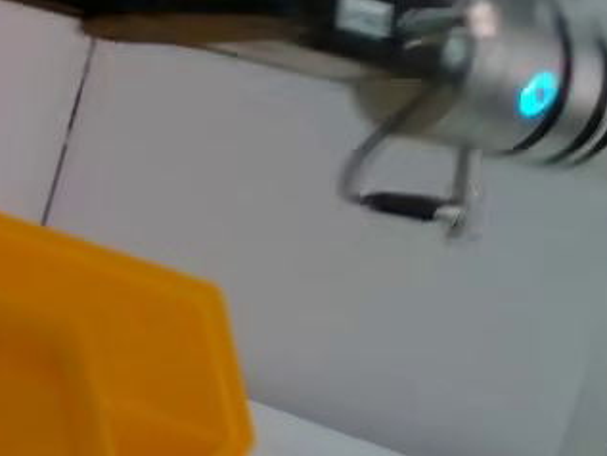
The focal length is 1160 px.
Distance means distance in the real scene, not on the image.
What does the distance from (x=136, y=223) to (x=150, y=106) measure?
3.34 inches

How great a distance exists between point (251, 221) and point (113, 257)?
331 millimetres

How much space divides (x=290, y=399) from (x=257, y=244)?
114mm

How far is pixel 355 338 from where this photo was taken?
0.825m

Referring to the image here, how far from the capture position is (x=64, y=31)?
0.819m

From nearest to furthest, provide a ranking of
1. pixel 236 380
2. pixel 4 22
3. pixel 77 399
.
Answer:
pixel 77 399, pixel 236 380, pixel 4 22

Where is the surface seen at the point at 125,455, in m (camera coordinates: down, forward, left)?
(0.097, 0.502, 0.075)

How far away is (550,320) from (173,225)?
0.916 feet

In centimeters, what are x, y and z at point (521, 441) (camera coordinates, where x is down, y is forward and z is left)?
(14.9, 80.0, -15.2)

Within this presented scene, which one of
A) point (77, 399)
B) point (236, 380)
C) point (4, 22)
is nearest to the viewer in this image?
point (77, 399)

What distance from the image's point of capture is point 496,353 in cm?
80.1

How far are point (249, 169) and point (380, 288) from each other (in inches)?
4.96

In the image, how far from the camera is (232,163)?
843 millimetres

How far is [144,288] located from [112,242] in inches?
14.48

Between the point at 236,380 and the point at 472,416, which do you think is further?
the point at 472,416

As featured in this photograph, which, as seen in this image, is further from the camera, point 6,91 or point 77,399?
point 6,91

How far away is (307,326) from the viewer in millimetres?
834

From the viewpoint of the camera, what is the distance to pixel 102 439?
377 millimetres

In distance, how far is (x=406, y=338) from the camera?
2.677ft

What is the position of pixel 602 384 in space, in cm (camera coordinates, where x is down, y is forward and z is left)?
(30.9, 226.0, -59.0)

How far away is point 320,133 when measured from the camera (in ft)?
2.708

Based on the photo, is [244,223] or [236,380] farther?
[244,223]

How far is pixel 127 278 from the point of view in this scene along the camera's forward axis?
0.511m
